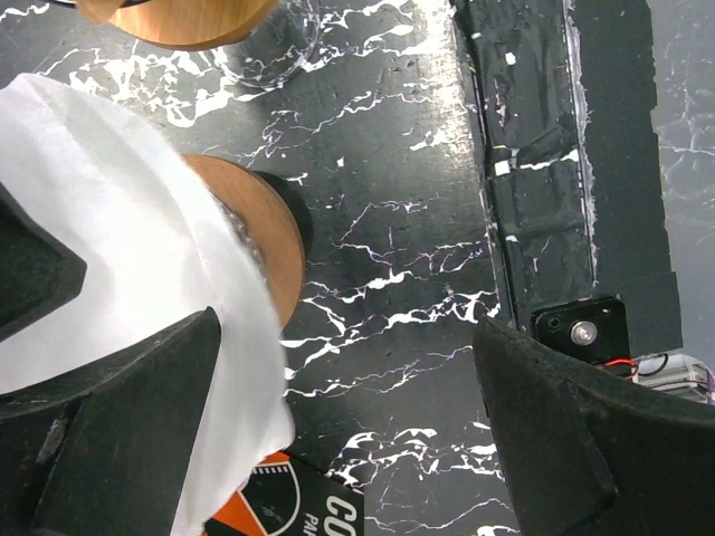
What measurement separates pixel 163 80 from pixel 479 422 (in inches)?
14.48

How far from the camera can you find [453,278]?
1.124ft

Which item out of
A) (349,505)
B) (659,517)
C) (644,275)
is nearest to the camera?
(659,517)

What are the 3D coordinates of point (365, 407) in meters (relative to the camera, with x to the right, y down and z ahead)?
(0.014, 0.115, 0.370)

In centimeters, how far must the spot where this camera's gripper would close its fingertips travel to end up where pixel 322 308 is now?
20.5

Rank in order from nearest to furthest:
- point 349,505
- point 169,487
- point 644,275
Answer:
point 169,487 → point 644,275 → point 349,505

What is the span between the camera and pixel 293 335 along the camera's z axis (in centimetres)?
35.9

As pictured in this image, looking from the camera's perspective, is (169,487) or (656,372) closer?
(169,487)

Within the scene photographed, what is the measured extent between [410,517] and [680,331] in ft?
0.908

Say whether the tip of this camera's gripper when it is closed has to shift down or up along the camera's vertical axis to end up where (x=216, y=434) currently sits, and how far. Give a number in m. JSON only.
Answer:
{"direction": "down", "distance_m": 0.038}

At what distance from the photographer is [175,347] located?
0.115 metres

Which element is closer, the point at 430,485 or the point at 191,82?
the point at 191,82

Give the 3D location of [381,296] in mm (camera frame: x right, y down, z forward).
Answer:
(26, 20, 348)

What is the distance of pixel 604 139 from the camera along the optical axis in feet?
1.032

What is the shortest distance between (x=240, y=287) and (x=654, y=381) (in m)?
0.356

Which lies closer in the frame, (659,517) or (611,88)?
(659,517)

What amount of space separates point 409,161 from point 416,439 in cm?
23.2

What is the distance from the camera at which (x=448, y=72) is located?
31.0 cm

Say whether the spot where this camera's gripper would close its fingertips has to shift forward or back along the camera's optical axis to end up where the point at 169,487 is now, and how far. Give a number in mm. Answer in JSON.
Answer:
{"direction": "back", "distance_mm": 39}

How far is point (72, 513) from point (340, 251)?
27.7 cm

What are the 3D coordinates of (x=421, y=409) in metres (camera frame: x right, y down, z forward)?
(0.061, 0.117, 0.369)

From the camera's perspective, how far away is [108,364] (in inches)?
3.82

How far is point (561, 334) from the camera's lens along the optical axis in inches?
13.67

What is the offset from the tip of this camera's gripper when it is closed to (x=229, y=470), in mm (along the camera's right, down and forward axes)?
(-41, 53, 7)

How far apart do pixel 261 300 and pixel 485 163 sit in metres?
0.223

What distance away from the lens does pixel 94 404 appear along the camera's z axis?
79mm

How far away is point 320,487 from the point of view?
368 millimetres
